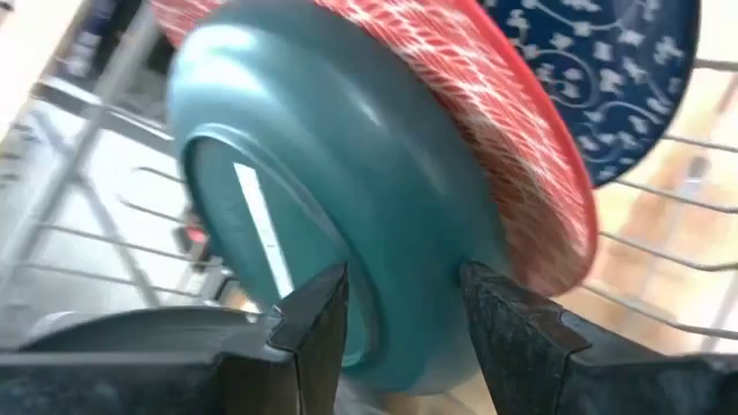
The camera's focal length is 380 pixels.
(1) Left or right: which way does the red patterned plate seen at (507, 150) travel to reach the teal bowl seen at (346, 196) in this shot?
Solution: Left
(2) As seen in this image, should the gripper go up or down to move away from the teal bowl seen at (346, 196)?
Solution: Down
